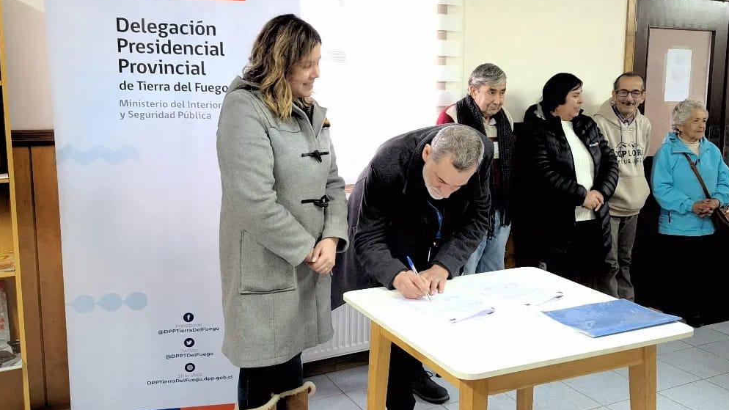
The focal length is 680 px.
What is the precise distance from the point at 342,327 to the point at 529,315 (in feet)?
5.46

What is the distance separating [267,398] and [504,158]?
71.0 inches

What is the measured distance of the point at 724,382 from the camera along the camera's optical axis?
10.7 feet

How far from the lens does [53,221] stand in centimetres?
294

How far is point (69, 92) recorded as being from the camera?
262cm

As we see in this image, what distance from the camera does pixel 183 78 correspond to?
8.79 feet

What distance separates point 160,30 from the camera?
104 inches

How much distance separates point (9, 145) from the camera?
2491 mm

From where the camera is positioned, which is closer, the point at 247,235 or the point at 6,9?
the point at 247,235

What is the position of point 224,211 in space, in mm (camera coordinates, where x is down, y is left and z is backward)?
(20, 445, -2220)

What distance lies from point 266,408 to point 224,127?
3.04 ft

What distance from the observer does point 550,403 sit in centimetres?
309

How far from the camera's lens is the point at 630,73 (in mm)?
3823

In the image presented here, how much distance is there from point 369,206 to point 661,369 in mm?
2041

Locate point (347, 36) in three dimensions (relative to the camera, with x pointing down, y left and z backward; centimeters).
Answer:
(-85, 8, -341)

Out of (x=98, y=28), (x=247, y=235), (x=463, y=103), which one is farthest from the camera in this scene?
(x=463, y=103)

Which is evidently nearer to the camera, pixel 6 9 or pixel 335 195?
pixel 335 195

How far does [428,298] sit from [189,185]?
1.16 m

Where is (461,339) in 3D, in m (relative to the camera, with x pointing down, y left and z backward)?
(0.35, -0.26, -1.76)

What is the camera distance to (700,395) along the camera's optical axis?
313 centimetres

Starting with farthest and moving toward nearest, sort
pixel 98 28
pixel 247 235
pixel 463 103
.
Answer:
pixel 463 103, pixel 98 28, pixel 247 235

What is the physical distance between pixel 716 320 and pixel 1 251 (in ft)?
13.0

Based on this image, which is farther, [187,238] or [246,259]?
[187,238]
